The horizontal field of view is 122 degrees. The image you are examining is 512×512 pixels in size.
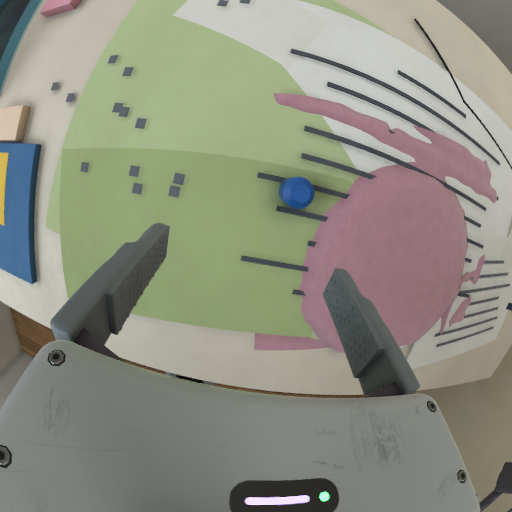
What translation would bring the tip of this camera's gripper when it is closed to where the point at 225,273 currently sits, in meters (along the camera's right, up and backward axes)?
(-0.044, -0.023, -0.223)

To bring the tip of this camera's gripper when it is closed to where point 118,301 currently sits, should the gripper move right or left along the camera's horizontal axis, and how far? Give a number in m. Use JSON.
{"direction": "left", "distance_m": 0.048}

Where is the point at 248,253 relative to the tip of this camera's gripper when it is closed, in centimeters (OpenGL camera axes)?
(-0.8, 0.8, -21.5)

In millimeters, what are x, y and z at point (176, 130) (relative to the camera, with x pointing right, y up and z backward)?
(-114, 180, -299)

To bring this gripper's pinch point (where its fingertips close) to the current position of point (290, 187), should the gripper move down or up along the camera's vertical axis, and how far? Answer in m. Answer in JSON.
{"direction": "up", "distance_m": 0.090}

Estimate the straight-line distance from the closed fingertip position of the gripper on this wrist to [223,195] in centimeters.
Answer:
21.2

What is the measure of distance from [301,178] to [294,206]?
38 mm

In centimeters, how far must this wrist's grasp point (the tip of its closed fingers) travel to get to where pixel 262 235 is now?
21.1

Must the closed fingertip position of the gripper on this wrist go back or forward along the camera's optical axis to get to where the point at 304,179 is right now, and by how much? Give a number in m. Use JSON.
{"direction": "forward", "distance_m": 0.147}

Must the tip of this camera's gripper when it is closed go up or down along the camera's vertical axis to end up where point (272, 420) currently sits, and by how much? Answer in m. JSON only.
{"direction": "down", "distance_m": 0.028}

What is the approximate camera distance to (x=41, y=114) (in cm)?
26.1

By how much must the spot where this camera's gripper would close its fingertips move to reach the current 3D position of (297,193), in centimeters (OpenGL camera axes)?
(5.3, 8.0, -13.7)

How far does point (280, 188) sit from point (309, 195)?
0.050m

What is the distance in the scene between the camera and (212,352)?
1.388 ft

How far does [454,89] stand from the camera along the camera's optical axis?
279 mm

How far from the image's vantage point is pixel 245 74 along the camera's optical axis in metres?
0.278

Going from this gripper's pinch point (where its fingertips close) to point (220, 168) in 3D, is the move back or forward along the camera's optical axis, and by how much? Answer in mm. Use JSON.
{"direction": "forward", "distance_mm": 175}

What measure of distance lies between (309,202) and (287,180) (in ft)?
0.133

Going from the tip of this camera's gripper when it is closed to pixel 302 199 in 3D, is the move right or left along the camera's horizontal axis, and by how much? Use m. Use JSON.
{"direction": "right", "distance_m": 0.060}

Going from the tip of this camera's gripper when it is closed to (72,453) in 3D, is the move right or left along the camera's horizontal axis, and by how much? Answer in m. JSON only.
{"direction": "left", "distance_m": 0.026}
